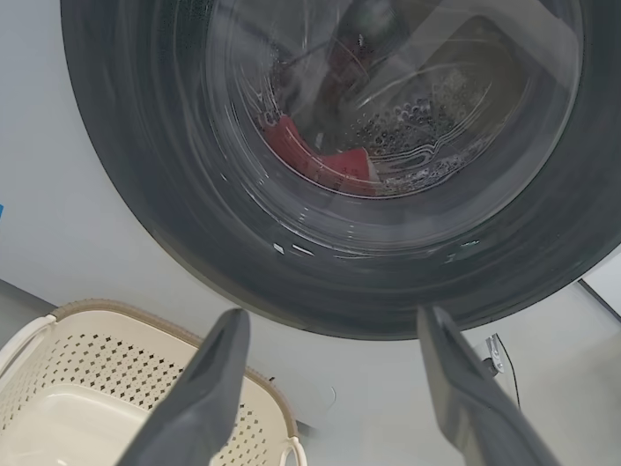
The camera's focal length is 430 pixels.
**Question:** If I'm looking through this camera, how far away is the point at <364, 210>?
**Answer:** 43.9 cm

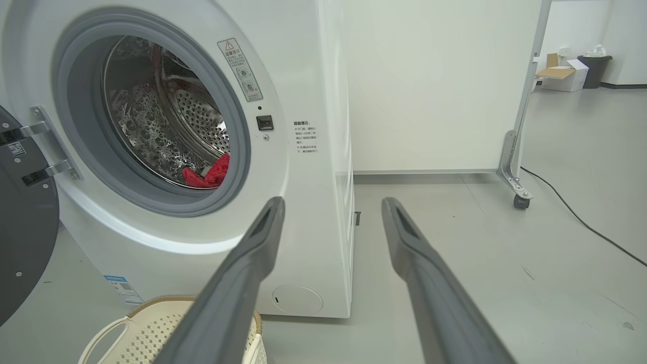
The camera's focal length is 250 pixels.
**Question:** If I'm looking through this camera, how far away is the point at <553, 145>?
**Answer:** 122.2 cm

